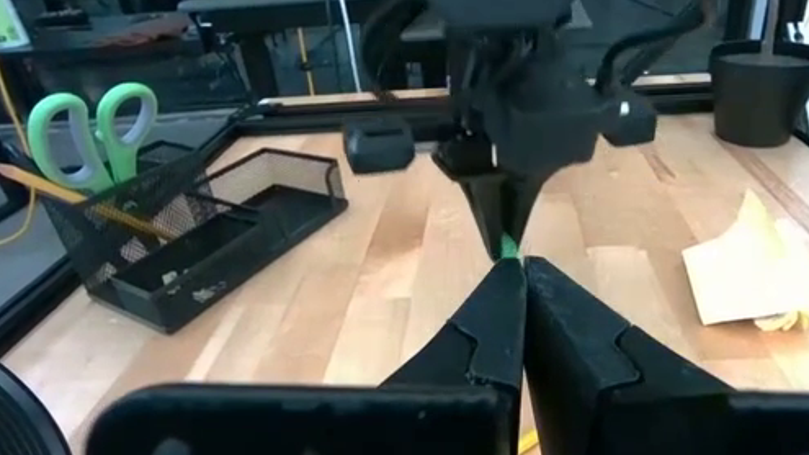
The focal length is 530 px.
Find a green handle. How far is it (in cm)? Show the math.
Pixel: (121, 144)
Edge pixels: (109, 160), (137, 83)
Size in the image = √((137 - 109)² + (160 - 83)²) = 82 px
Physical size ≈ 5.7 cm
Distance from the camera = focal length × physical size / size in the image = 530 × 5.7 / 82 = 36.8 cm
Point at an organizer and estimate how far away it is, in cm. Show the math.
Pixel: (160, 262)
Edge pixels: (180, 155), (231, 290)
Size in the image = √((231 - 180)² + (290 - 155)²) = 144 px
Physical size ≈ 11.9 cm
Distance from the camera = focal length × physical size / size in the image = 530 × 11.9 / 144 = 43.8 cm
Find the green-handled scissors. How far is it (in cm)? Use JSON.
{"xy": [92, 179], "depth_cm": 36.3}
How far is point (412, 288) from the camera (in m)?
0.414
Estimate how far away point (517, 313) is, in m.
0.078
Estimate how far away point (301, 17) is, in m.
1.005
